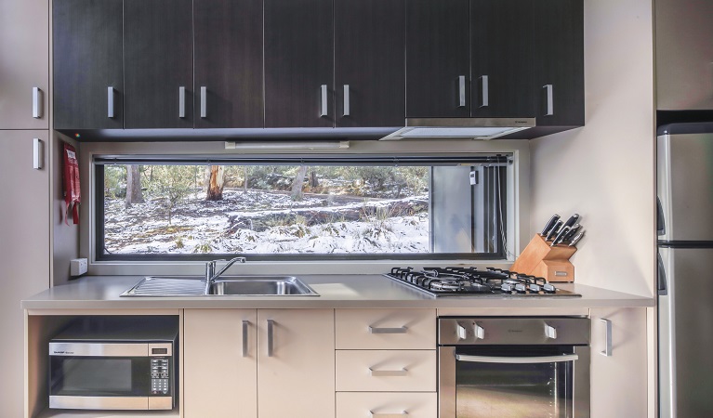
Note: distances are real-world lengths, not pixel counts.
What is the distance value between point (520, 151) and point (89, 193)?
237cm

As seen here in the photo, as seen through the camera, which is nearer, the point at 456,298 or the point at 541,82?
the point at 456,298

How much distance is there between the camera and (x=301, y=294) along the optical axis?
1.92m

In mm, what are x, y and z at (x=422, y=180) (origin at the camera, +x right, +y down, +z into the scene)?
(385, -165, 2699)

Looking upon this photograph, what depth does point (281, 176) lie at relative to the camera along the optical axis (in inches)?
104

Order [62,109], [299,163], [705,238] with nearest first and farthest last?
1. [705,238]
2. [62,109]
3. [299,163]

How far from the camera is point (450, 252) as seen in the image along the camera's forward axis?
270cm

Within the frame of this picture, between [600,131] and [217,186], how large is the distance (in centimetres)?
197

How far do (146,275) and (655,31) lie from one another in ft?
8.59

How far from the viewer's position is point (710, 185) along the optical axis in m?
1.71

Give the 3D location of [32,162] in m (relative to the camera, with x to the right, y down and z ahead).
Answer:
(-1.47, -0.21, 2.10)

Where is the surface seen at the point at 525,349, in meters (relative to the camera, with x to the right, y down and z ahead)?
(0.69, 0.57, 1.88)

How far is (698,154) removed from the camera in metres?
1.72

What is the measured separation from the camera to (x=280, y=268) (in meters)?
2.52

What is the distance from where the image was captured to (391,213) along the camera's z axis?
106 inches

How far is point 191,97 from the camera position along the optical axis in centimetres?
211

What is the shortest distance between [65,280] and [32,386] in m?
0.55

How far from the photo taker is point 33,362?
1885mm

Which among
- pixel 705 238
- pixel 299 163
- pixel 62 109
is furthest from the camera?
pixel 299 163

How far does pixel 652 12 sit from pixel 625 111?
38 cm

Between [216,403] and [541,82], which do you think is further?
[541,82]

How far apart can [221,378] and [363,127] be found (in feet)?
4.07

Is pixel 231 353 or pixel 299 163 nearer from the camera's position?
pixel 231 353
